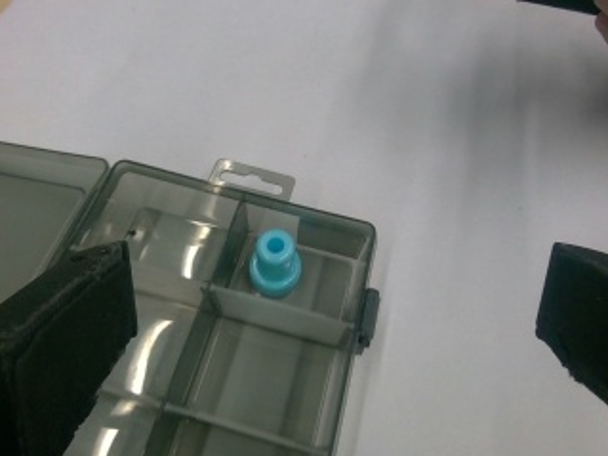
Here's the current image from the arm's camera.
what is distance of the spot at pixel (424, 256) to the camera
(Unit: m)
Answer:
0.234
Tell me how far it is between the spot at pixel (288, 33) and the spot at pixel (340, 266). (Unit: m)
Answer:
0.188
Does the camera see the spot at pixel (340, 266) at a greater distance than the spot at pixel (201, 437)? Answer yes or no.
Answer:
Yes
Ranking the spot at pixel (288, 33) and the spot at pixel (147, 285) by distance from the camera, which comes out farther?
Answer:
spot at pixel (288, 33)
